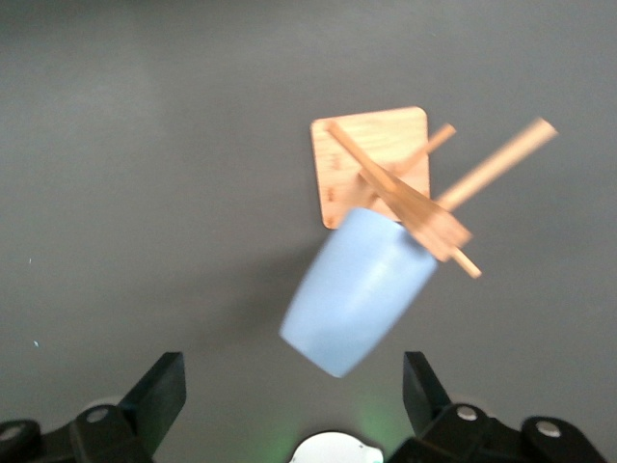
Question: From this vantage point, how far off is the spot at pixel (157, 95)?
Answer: It's roughly 52.7 cm from the lens.

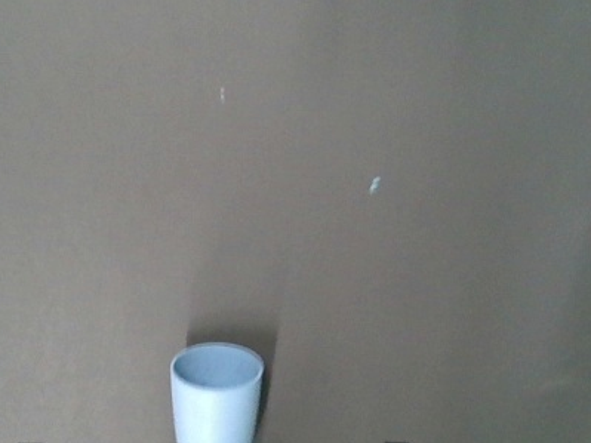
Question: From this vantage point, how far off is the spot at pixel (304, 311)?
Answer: It's roughly 52.1 cm from the lens.

